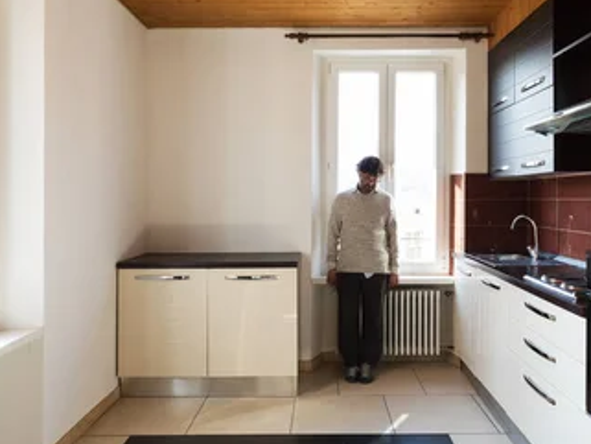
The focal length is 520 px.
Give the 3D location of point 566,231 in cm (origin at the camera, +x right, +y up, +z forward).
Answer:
(169, -5, 313)

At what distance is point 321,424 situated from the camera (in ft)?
9.55

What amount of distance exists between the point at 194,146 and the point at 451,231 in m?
2.07

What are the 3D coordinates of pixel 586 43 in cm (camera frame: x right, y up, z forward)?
(140, 86, 236)

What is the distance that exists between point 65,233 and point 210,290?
973 millimetres

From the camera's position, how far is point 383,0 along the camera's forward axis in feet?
10.3

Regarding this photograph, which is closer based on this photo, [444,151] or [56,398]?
[56,398]

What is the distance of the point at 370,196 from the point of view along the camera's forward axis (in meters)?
3.51

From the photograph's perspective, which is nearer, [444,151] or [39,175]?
[39,175]

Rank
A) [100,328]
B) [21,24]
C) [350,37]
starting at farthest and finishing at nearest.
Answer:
[350,37]
[100,328]
[21,24]

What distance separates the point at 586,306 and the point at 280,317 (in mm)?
1879

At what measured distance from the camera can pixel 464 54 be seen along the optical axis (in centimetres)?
367

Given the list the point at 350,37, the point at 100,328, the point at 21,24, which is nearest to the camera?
the point at 21,24

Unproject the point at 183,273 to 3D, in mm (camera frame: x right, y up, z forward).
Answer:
(-692, -316, 3306)

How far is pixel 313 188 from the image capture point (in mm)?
3817

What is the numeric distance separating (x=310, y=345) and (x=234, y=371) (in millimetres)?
668

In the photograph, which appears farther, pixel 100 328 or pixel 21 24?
pixel 100 328

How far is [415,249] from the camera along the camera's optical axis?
4019 millimetres

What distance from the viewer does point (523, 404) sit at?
2412 millimetres

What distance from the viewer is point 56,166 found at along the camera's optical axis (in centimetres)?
254

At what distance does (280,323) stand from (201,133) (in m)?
1.50

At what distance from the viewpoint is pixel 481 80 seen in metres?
3.63

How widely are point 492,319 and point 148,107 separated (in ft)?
9.00
